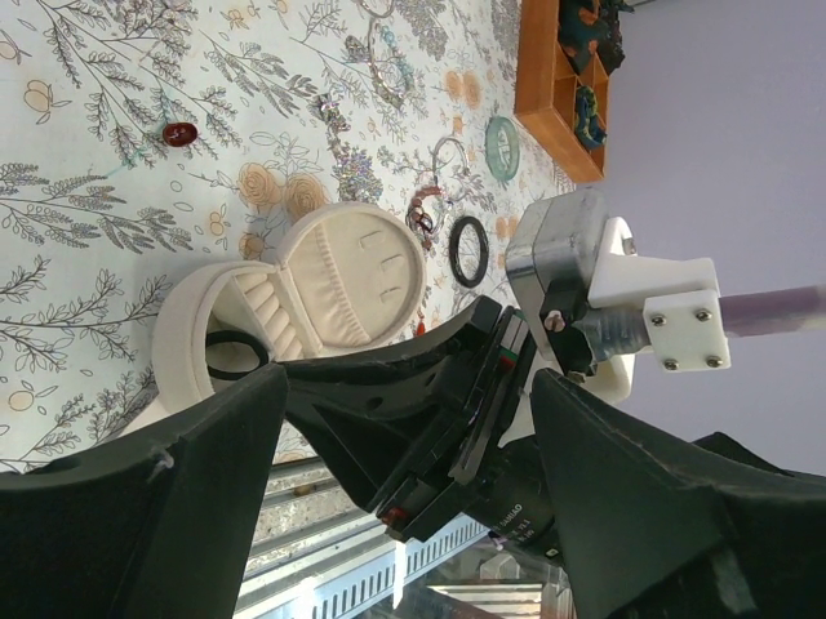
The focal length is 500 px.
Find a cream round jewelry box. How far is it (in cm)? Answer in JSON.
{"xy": [342, 289], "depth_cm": 32.7}
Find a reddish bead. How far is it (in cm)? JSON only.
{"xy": [178, 134], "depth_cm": 26.7}
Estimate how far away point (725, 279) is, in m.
0.781
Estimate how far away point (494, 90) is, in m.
0.592
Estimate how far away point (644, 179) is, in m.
0.855
